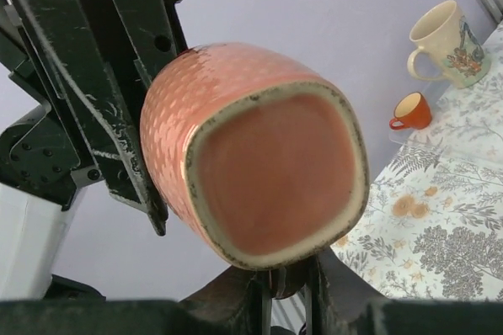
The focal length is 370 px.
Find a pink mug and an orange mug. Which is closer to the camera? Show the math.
Pink mug: at (254, 147), depth ≈ 8.9 cm
Orange mug: at (413, 114), depth ≈ 69.7 cm
Depths: 8.9 < 69.7
Closer: pink mug
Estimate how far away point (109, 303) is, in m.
0.035
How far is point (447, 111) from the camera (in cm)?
70.0
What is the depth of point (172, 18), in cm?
19.5
